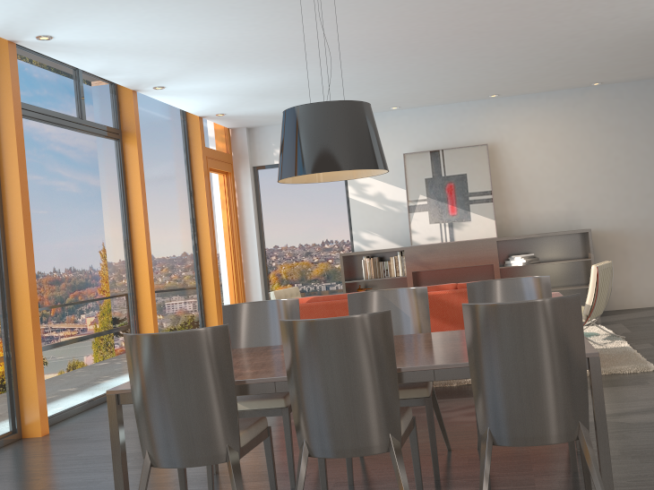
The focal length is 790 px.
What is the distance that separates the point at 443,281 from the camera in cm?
1067

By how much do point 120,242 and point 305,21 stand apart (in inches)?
129

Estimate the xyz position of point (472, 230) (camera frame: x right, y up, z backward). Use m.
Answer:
(2.02, 0.20, -10.90)

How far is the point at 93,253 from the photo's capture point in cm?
789

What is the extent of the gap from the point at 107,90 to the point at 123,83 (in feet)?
0.91

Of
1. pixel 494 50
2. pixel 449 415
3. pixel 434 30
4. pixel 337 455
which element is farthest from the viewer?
pixel 494 50

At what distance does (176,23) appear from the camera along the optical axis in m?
6.37

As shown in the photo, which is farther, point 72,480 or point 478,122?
point 478,122

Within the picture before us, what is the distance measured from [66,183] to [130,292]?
1.55 metres

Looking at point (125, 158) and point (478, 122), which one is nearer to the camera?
point (125, 158)

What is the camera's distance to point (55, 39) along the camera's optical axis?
258 inches

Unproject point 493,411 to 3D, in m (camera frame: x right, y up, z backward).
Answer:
(0.67, -0.67, -3.17)

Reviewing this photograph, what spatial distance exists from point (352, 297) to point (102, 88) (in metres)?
4.86

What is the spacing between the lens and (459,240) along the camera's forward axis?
1092 centimetres

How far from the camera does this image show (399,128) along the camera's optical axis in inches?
450

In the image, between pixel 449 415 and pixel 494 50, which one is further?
pixel 494 50

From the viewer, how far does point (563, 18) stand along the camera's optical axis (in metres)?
7.15

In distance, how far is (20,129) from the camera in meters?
6.51

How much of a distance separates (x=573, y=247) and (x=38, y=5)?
7.67m

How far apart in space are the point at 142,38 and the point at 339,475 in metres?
4.09

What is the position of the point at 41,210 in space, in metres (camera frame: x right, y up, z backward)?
(-2.47, 0.30, -7.07)

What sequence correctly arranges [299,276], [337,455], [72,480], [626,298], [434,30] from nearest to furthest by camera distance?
[337,455] < [72,480] < [434,30] < [626,298] < [299,276]

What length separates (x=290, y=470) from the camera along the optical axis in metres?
4.27
